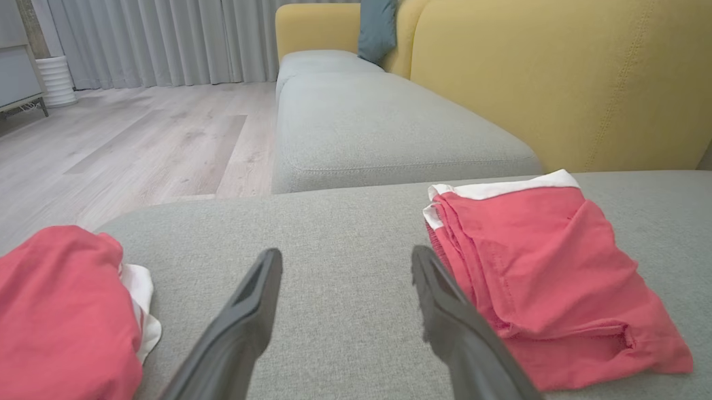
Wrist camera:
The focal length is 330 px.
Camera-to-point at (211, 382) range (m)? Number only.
0.06
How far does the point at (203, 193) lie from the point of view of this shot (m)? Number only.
1.26
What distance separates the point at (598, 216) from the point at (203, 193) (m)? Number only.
1.26
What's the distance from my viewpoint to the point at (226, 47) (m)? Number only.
3.40
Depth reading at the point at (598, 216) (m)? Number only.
0.26
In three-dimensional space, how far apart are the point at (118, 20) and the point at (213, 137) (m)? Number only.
2.32
